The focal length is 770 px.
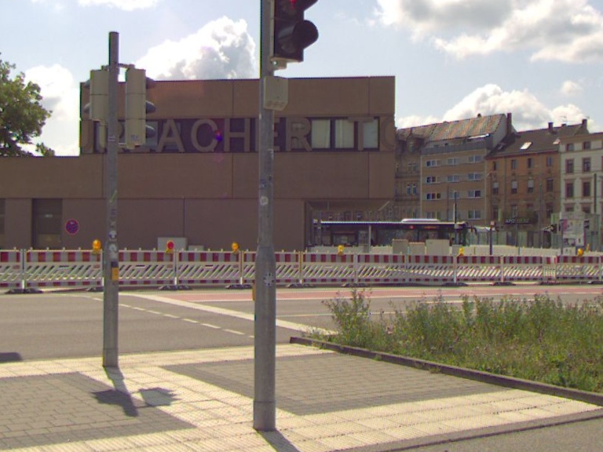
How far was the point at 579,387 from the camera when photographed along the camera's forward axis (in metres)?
7.19

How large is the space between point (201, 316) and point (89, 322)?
81.9 inches

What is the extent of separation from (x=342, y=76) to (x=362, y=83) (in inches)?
32.2

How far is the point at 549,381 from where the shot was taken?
738cm

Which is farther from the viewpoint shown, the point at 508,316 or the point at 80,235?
the point at 80,235

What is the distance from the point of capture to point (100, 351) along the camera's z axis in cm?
809

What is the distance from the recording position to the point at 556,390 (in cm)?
730

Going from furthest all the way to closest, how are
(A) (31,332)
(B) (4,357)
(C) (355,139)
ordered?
1. (C) (355,139)
2. (A) (31,332)
3. (B) (4,357)

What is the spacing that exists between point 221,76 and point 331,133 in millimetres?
4989

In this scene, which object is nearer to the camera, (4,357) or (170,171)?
(4,357)

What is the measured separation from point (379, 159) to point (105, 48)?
76.2 feet

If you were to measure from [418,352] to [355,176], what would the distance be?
2208cm

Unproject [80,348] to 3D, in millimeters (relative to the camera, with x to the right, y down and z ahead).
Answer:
(-2729, 1445, 9302)

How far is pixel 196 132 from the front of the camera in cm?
3145

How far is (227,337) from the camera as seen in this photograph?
10.6m

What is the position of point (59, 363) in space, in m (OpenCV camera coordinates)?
(-2.54, 1.39, 7.91)

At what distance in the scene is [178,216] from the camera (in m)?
31.2

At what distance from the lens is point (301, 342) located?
1012cm

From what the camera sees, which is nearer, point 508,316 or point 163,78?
point 508,316

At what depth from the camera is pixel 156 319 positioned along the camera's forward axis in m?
12.2

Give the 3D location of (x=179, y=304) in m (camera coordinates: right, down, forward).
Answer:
(-2.36, 1.46, 14.77)

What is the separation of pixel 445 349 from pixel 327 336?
5.85 feet

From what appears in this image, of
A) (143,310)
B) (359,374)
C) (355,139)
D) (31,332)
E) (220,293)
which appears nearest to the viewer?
(359,374)
